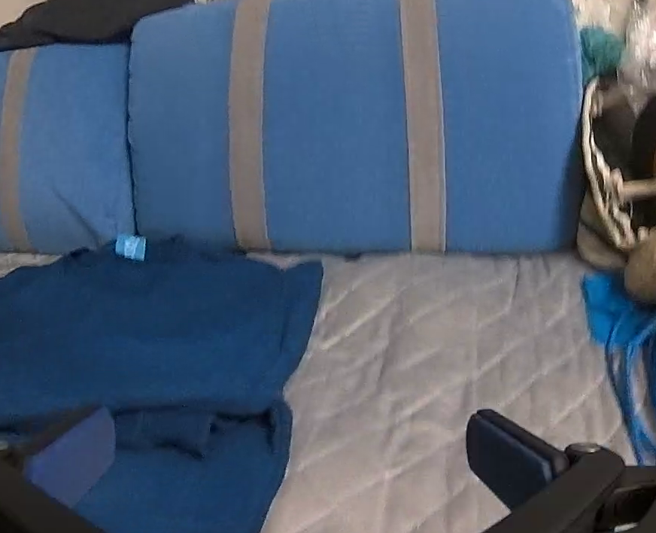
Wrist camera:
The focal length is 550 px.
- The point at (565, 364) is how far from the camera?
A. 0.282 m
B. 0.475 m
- B.
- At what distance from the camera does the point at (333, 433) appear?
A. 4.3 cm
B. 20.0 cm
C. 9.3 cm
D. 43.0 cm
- D.
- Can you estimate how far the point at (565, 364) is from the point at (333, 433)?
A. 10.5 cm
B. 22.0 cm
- B.
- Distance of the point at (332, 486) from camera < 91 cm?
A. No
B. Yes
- B.
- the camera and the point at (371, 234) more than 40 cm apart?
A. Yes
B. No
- A.
